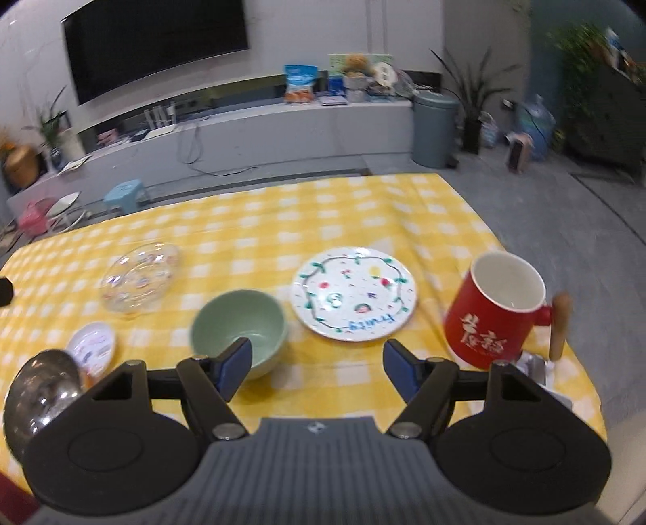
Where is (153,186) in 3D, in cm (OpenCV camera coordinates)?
(-103.3, -53.5, 163.3)

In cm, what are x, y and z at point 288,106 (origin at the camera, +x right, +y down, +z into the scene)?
(-17.3, -93.2, 152.3)

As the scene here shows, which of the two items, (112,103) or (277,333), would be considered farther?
(112,103)

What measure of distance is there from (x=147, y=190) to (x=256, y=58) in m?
0.99

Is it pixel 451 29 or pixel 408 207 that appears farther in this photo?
pixel 451 29

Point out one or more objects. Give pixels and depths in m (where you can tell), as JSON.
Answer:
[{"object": "steel bowl", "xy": [42, 388]}, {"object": "pale green bowl", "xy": [239, 319], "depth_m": 0.316}, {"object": "yellow checked tablecloth", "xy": [262, 226], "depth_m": 0.483}, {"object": "clear glass dish", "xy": [139, 276]}, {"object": "painted white plate", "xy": [355, 293], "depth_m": 0.357}, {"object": "small white saucer", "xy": [91, 347], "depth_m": 0.314}]

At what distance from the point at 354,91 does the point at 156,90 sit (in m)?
1.24

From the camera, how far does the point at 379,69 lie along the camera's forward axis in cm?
146.8

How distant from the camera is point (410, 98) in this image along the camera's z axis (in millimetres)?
1535

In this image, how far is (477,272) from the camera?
10.25 inches

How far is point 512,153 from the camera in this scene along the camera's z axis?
1.41 m

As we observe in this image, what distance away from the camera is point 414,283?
1.148ft

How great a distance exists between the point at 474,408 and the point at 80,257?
0.69 meters

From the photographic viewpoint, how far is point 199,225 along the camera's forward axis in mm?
505

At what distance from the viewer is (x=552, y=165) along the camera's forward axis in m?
1.57

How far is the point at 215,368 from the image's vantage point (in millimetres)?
93

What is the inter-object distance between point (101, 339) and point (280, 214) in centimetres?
34.6

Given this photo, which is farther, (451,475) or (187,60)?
(187,60)
